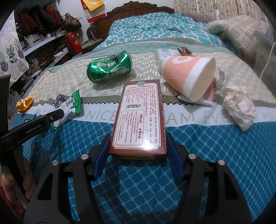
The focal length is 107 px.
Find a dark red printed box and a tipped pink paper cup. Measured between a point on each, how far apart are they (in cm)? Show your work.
Dark red printed box: pixel (139, 111), depth: about 12.7 cm
Tipped pink paper cup: pixel (186, 75), depth: about 13.0 cm
Offset across the image: about 8.2 cm
Depth offset = 13.0 - 12.7 = 0.3 cm
Distance = sqrt(offset across the image^2 + depth offset^2) = sqrt(8.2^2 + 0.3^2) = 8.2 cm
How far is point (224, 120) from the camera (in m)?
0.120
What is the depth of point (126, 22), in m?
1.312
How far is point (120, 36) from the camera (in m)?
0.751
